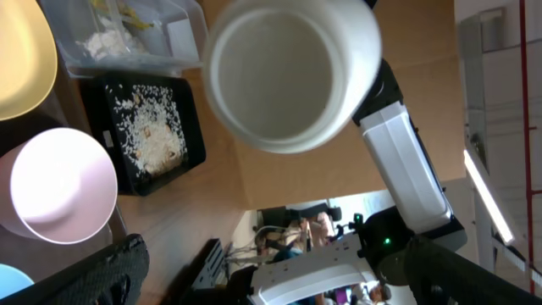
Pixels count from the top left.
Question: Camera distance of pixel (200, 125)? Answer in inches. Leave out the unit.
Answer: 27.0

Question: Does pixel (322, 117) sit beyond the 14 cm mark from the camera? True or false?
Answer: false

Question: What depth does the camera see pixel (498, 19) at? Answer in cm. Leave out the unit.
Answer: 254.9

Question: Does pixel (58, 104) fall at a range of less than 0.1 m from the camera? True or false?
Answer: false

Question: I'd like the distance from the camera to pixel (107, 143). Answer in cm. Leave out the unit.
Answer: 40.2

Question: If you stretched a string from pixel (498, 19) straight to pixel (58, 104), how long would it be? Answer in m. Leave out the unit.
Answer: 3.455

